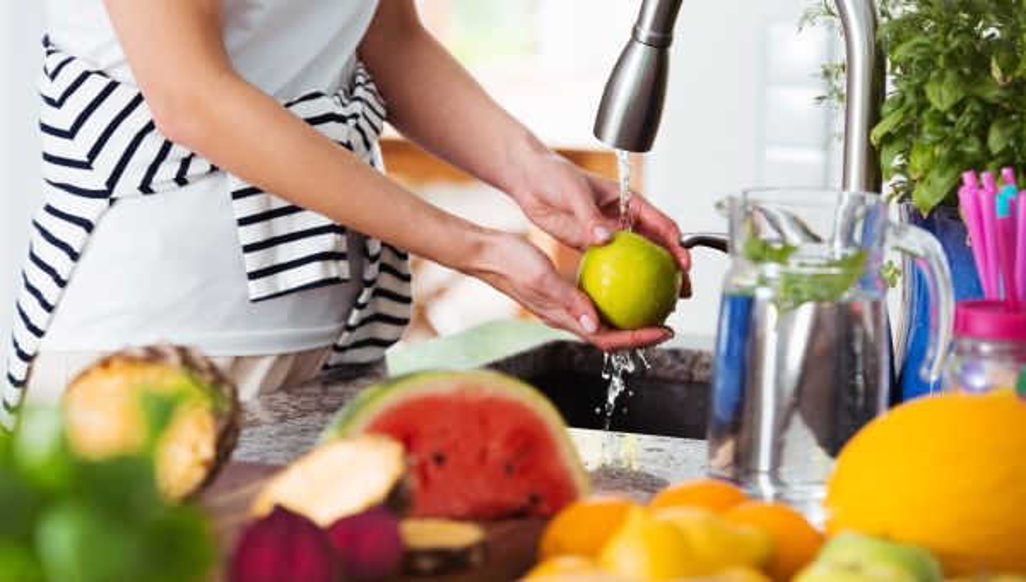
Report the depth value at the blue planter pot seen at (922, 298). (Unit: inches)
88.9 inches or so.
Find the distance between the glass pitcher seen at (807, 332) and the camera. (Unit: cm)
I'd say 189.9 centimeters.
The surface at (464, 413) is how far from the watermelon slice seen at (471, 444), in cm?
About 2.4 centimeters, straight-line.
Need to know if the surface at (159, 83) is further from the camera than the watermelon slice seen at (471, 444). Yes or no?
Yes
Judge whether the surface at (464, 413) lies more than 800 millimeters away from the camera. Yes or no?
Yes
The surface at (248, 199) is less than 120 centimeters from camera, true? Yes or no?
No
